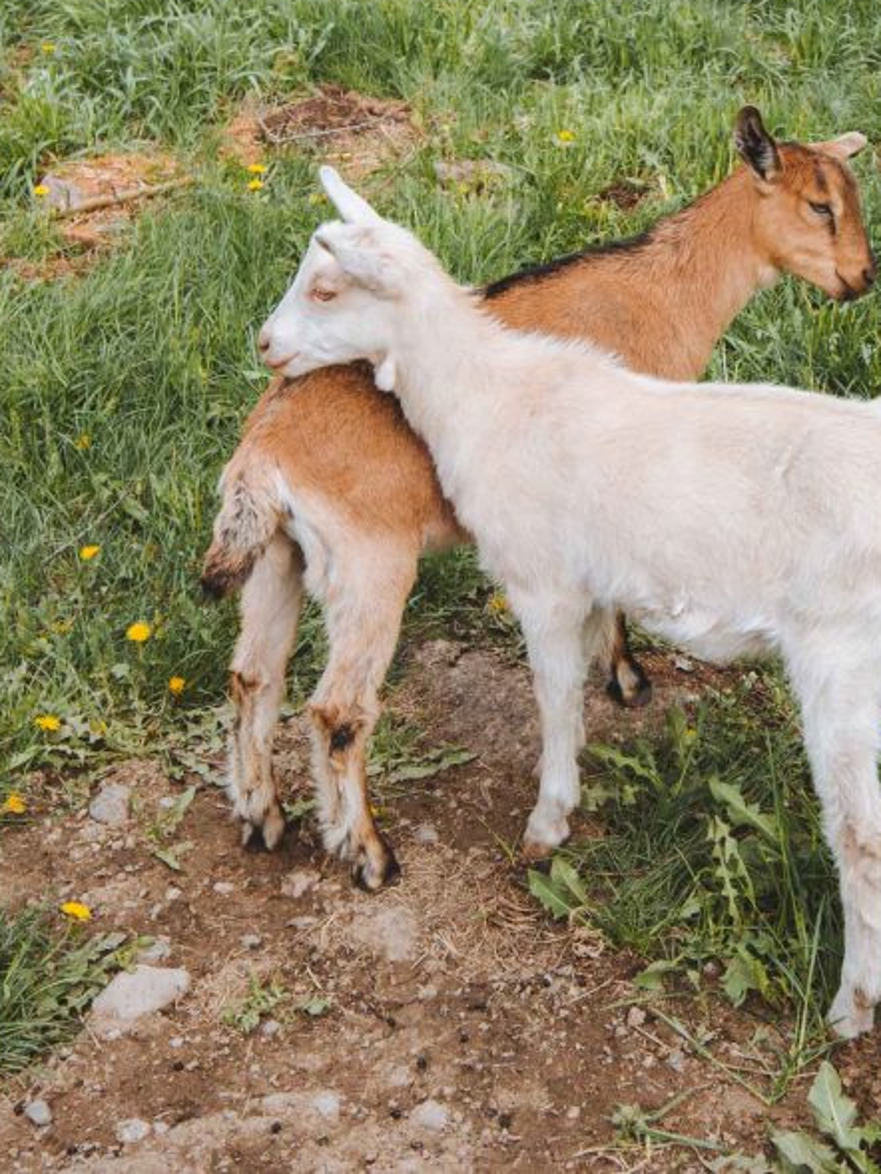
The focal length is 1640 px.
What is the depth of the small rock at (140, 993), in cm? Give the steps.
Edge pixels: (91, 1013), (189, 973)
Real size ≈ 20.7 cm
Size in pixels = √((189 − 91)² + (1013 − 973)²) = 106 px
Depth = focal length × real size / size in pixels = 1640 × 20.7 / 106 = 320.3 cm
